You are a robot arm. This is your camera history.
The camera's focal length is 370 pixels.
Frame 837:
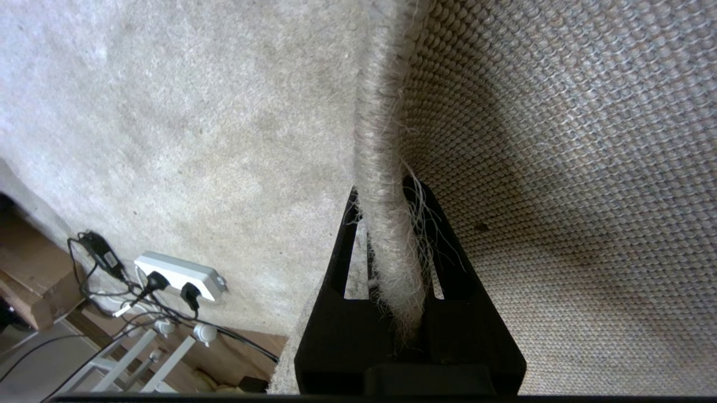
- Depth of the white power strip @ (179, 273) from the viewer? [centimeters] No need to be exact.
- Approximately 64 cm
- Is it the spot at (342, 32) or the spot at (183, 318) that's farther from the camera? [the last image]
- The spot at (183, 318)
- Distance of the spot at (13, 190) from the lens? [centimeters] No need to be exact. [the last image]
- Approximately 83 cm
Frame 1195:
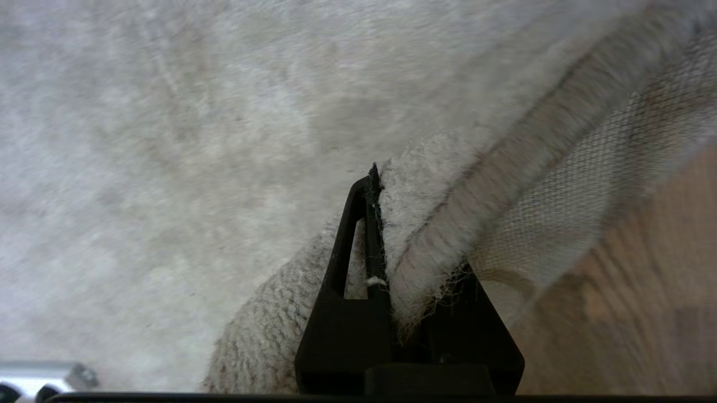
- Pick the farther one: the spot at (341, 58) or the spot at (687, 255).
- The spot at (687, 255)
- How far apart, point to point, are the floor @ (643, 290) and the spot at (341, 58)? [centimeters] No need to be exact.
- Approximately 35 cm
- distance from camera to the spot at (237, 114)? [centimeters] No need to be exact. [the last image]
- Approximately 31 cm
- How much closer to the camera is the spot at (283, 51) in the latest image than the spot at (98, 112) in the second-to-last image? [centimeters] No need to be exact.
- 19 cm
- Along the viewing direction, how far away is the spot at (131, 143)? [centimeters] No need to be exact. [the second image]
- Approximately 34 cm
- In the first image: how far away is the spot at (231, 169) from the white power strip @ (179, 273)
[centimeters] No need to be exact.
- Approximately 32 cm
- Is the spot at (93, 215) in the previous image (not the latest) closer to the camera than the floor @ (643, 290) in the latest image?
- No
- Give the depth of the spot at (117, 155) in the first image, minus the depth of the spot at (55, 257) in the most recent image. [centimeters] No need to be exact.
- 8 cm
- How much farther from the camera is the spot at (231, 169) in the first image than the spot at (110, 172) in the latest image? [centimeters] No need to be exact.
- 6 cm
